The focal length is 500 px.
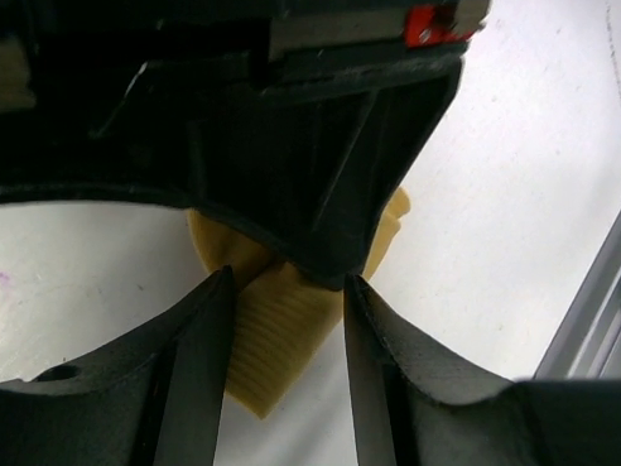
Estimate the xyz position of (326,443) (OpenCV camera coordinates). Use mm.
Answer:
(6, 75, 177)

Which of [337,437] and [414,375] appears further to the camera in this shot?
[337,437]

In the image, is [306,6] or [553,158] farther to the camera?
[553,158]

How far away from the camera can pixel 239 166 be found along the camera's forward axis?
100 millimetres

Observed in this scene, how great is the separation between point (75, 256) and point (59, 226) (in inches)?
0.40

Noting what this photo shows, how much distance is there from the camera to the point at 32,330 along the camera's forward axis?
0.141 m

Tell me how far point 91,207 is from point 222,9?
0.351 ft

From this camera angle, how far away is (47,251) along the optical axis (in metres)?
0.144

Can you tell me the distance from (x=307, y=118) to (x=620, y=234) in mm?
227

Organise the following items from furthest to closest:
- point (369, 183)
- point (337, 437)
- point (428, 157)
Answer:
point (428, 157)
point (337, 437)
point (369, 183)

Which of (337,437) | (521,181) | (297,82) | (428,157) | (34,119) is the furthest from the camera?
(521,181)

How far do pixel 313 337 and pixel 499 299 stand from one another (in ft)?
0.348

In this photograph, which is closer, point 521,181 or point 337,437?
point 337,437

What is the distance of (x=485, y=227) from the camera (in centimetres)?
21.9

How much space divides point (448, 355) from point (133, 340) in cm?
5.7

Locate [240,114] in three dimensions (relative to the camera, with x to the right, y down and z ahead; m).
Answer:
(-0.013, -0.022, 0.092)

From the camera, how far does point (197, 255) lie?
0.535ft

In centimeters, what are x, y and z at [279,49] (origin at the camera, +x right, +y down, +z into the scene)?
(-0.5, -2.9, 7.7)

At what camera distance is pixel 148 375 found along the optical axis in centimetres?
7.5

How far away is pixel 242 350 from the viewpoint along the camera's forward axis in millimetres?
147

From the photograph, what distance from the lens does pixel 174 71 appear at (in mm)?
69

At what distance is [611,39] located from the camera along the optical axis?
0.275 metres

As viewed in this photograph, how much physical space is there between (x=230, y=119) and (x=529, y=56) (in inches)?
8.13
